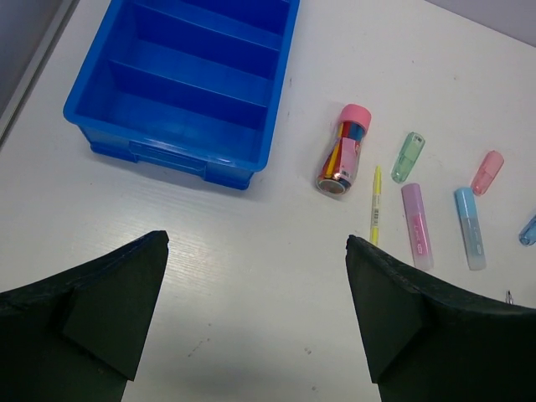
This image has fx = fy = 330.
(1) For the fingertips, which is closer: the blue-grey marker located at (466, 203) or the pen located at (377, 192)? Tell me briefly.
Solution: closer: the pen
